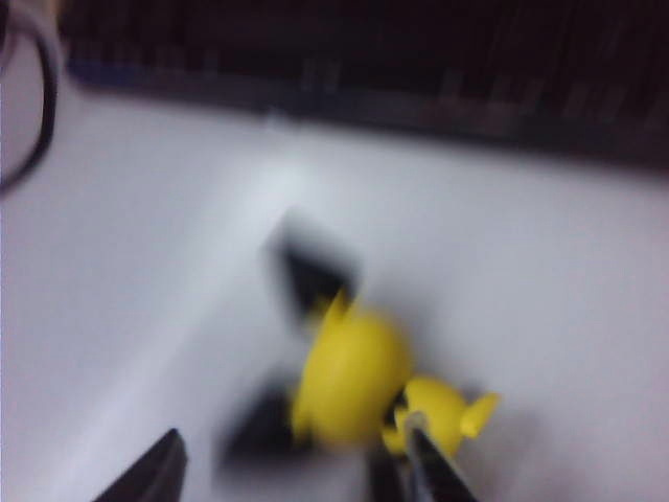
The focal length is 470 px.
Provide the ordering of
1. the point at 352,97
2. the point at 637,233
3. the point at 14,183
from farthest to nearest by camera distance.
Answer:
1. the point at 14,183
2. the point at 352,97
3. the point at 637,233

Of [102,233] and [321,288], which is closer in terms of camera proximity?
[321,288]

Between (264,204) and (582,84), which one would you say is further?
(264,204)

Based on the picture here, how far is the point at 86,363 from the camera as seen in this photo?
0.17m

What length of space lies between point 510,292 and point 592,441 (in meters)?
0.05

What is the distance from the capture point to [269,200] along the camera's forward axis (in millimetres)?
186

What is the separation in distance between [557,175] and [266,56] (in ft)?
0.38

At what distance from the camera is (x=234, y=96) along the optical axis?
197mm

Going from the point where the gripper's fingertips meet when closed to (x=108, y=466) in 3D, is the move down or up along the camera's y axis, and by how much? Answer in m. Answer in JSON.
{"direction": "down", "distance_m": 0.030}

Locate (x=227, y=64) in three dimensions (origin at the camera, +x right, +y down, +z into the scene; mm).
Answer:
(-45, -74, 192)

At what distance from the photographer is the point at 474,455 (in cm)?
13.3

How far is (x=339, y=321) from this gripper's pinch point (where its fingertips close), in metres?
0.04

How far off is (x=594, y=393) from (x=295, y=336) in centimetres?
9.1

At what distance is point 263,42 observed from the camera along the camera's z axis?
18.1cm

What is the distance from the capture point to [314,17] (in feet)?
0.56

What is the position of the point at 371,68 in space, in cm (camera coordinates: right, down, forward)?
(1.1, -6.5, 17.0)

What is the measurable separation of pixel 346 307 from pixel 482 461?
0.06 meters

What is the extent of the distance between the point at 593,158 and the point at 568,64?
3.6 cm

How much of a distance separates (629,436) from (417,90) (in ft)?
0.41

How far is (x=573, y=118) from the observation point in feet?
0.50

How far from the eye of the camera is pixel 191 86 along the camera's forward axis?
0.20 meters

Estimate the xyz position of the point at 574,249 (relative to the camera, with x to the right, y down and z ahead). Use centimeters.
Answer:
(7.6, 0.0, 15.6)

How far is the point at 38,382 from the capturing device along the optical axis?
165 mm

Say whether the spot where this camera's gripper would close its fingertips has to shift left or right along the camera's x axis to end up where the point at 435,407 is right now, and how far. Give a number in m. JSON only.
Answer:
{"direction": "right", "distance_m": 0.032}

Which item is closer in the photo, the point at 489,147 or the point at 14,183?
the point at 489,147

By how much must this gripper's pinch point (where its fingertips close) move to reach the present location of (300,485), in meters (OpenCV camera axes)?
(-0.002, 0.030, 0.040)

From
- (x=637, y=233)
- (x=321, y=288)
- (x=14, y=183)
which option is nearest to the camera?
(x=321, y=288)
